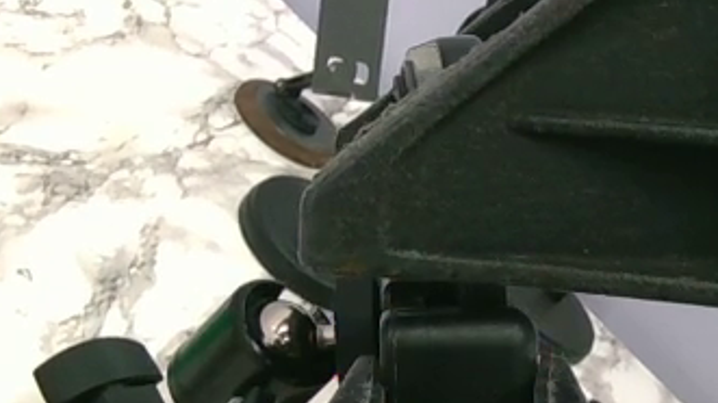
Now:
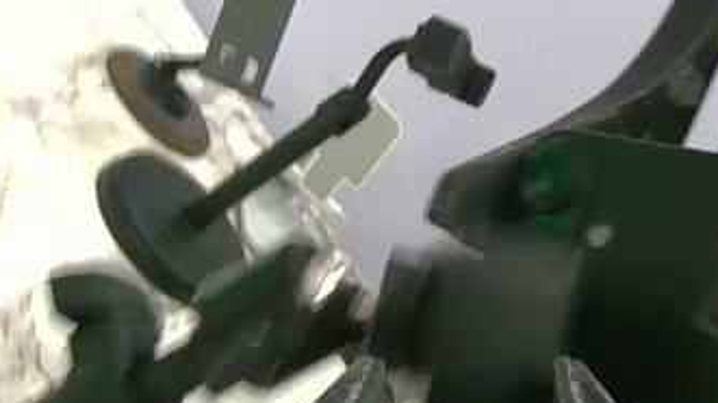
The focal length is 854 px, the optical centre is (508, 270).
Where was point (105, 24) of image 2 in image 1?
[229, 64]
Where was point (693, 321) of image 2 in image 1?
moved
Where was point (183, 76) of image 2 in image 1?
[308, 95]
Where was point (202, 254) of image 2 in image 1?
hidden
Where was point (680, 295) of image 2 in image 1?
moved
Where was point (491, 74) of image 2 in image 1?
hidden
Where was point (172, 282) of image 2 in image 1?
[321, 294]
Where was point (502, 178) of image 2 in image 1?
moved
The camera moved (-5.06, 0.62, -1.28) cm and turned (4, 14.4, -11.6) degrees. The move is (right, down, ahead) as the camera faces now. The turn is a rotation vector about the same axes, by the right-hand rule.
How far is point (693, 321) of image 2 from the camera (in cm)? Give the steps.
Same point in image 1: it moved, so can't triangulate
Depth by eye ~ 16.5 cm
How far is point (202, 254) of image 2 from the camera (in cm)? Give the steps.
Same point in image 1: hidden, so can't triangulate
Depth by eye ~ 52.7 cm
